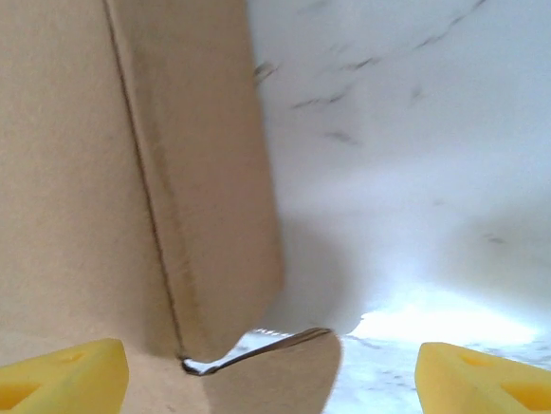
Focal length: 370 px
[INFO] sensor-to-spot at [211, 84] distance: 4.0 inches
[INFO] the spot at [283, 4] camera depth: 4.4 inches
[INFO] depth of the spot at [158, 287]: 3.5 inches
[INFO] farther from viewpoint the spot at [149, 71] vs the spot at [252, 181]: the spot at [252, 181]
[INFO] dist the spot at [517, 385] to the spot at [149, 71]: 3.8 inches
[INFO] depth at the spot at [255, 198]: 4.7 inches
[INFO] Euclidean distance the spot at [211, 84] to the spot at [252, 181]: 1.3 inches
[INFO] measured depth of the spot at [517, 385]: 2.7 inches
